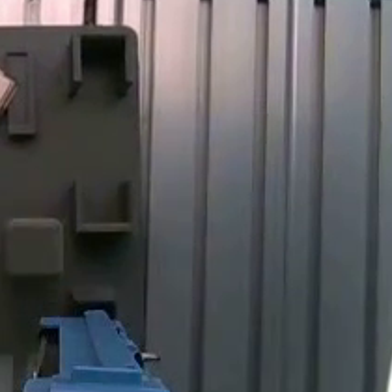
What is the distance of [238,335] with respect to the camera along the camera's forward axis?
20.30 inches

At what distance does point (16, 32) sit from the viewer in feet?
1.59

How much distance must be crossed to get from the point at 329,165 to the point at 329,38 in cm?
8.9

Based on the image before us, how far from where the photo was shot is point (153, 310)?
1.652 ft

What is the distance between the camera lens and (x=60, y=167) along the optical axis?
1.594 feet

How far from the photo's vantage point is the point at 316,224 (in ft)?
1.75

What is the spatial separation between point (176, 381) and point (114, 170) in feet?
0.49

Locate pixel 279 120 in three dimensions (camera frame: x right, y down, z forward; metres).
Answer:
(0.055, -0.052, 0.532)

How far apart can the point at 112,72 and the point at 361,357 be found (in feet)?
0.85

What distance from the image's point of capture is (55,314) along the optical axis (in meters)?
0.48

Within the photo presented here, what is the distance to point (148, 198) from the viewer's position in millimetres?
509

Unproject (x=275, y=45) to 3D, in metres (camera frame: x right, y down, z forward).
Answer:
(0.052, -0.104, 0.535)

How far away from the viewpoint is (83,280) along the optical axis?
0.49 metres

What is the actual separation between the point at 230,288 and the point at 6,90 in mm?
201

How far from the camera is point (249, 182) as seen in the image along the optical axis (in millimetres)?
525

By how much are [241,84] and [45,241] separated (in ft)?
0.75

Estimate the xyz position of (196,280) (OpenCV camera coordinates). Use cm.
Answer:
(-0.1, 5.8, 51.2)
